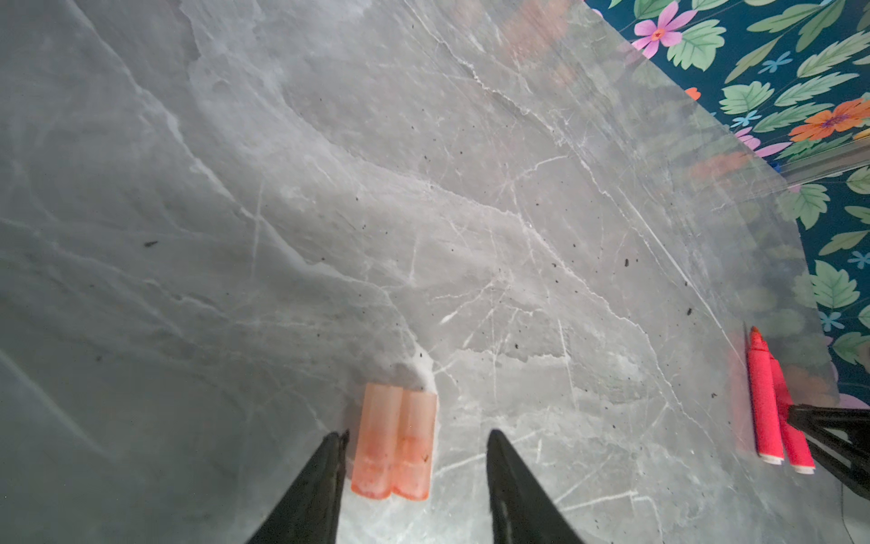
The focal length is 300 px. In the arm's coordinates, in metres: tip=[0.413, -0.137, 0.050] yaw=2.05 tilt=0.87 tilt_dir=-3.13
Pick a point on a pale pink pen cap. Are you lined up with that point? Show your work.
Pale pink pen cap: at (382, 403)
Where the gripper would land if it went straight down: (384, 437)
Offset right in the picture ≈ -0.001 m
Offset up in the picture ≈ 0.012 m
Picture right, in the arm's axes = (cos(yaw), sin(yaw)) = (cos(2.05), sin(2.05)) = (-0.461, 0.887)
Picture up, in the arm's axes = (-sin(yaw), cos(yaw)) = (-0.887, -0.461)
Move = offset right * picture right + offset up * picture up = -0.001 * (-0.461, 0.887) + 0.012 * (-0.887, -0.461) = (-0.010, -0.006) m
New position = tip + move = (0.413, -0.137) + (-0.010, -0.006) = (0.403, -0.143) m
Length of the move = sqrt((-0.010)^2 + (-0.006)^2) = 0.012 m
Lined up (within 0.02 m)? 0.012 < 0.02, so yes
